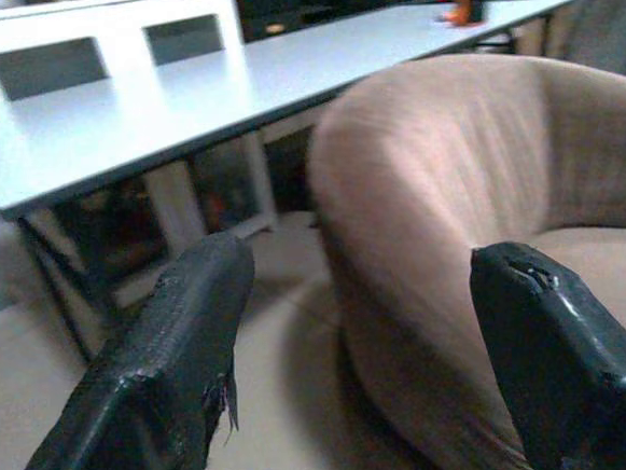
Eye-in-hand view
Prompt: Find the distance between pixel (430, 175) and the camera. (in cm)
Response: 61.5 cm

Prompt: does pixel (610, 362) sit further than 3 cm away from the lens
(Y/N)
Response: Y

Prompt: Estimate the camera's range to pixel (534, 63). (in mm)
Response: 869 mm

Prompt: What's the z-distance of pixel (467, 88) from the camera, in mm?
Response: 772 mm

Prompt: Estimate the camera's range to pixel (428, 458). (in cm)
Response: 56.5 cm

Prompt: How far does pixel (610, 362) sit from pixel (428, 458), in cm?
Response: 58.1 cm

